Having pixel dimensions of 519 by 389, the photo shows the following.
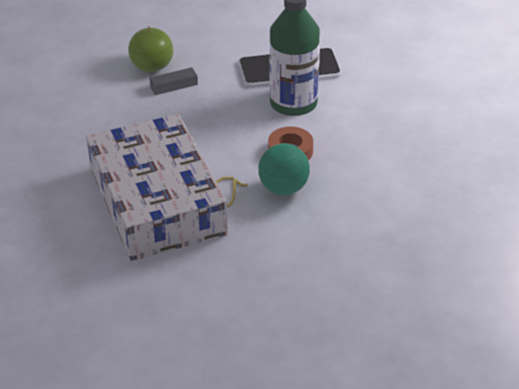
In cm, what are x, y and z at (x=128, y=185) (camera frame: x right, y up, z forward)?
(-16.2, 1.2, 152.5)

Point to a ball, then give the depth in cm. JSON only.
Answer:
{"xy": [284, 169], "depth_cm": 154.9}

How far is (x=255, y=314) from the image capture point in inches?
56.67

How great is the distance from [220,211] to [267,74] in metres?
0.34

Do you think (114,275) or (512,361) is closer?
(512,361)

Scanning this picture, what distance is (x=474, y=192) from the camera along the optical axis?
1597 mm

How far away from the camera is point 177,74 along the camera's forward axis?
176.3 centimetres

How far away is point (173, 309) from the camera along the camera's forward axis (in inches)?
56.97

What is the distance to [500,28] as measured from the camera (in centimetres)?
187.5

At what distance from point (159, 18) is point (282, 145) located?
0.44m

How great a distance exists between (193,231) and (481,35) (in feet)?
2.02

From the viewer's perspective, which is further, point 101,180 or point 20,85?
point 20,85

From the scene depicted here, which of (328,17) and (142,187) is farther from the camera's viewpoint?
(328,17)

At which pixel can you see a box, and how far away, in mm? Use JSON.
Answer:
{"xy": [156, 186], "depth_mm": 1522}

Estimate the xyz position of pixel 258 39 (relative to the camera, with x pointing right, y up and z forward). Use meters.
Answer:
(-0.002, 0.234, 1.859)

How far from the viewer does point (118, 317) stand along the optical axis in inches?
56.62

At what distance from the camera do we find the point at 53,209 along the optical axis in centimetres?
157.8

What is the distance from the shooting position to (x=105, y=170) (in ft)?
5.07

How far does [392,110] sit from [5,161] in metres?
0.54
